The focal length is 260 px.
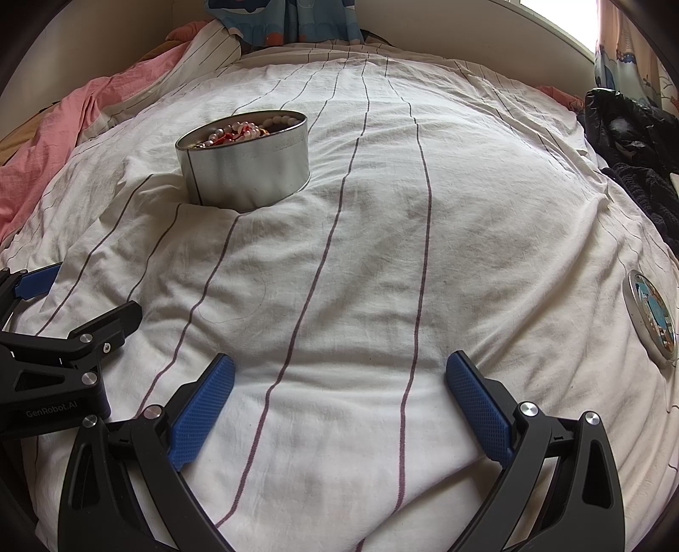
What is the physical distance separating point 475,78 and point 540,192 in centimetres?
60.9

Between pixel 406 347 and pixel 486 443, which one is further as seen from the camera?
pixel 406 347

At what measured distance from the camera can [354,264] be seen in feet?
0.43

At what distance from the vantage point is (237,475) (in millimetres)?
70

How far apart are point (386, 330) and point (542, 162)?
293 millimetres

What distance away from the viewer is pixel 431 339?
4.37 inches

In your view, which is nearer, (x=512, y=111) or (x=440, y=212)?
(x=440, y=212)

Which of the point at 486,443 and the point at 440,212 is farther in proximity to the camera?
the point at 440,212

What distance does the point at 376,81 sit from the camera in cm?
41.5

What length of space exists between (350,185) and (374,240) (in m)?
0.05

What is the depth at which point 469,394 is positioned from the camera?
8.3cm

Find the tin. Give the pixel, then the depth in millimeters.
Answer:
(246,159), 134 millimeters

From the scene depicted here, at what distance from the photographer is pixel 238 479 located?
0.227 ft

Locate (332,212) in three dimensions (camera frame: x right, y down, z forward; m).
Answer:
(-0.005, -0.042, 0.148)

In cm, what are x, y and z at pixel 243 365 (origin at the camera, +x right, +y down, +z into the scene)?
(-4.4, 3.6, 10.7)

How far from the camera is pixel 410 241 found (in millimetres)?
136

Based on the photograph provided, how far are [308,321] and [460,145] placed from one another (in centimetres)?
22.5

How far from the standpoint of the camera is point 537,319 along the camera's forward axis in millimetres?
106
